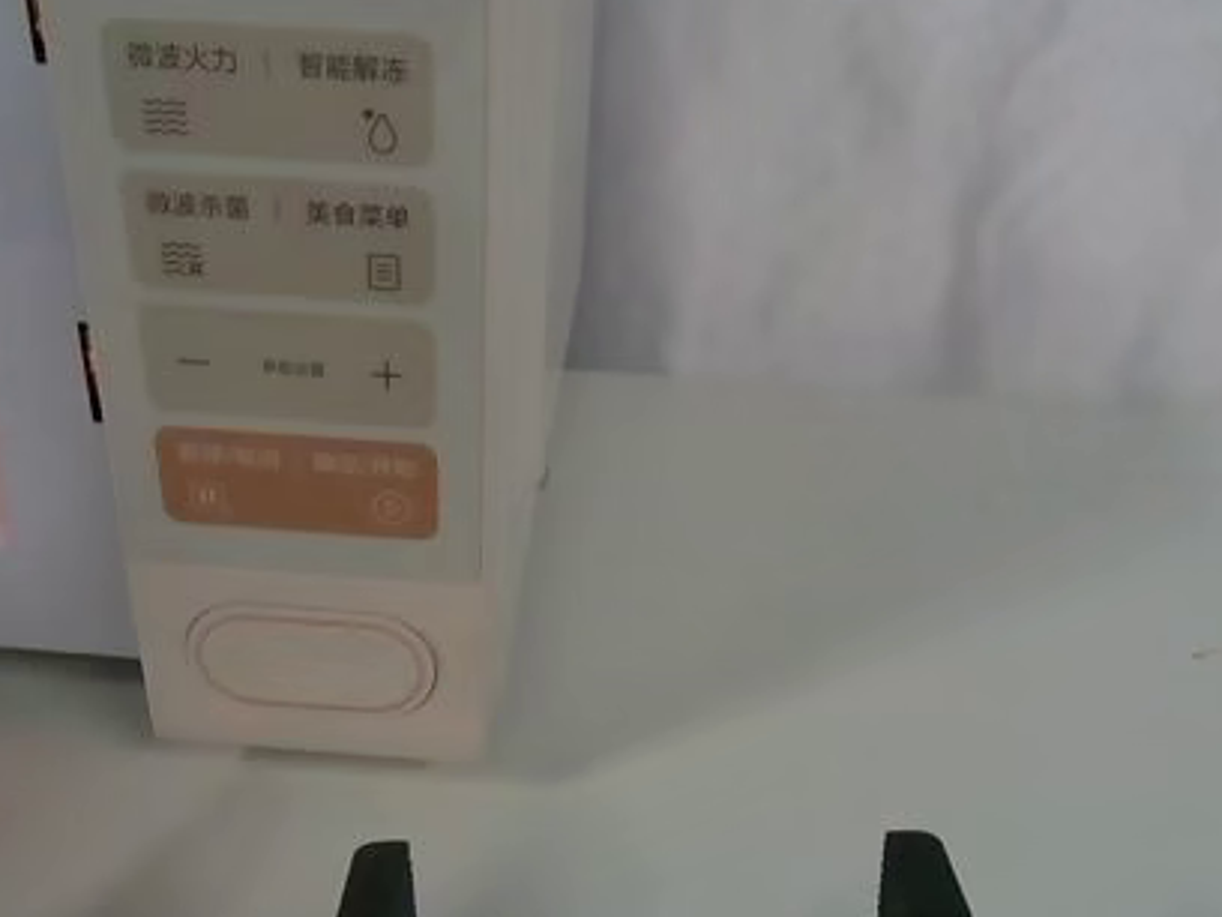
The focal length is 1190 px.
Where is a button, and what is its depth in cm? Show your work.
Pixel: (256, 654)
Edge pixels: (188, 652), (436, 669)
Size in pixels = sqrt((436 - 188)^2 + (669 - 652)^2) = 249 px
Real size: about 5.6 cm
Depth = focal length * real size / size in pixels = 1190 * 5.6 / 249 = 26.8 cm
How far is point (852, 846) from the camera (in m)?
0.28
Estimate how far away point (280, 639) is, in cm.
26.3
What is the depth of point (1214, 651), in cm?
36.2
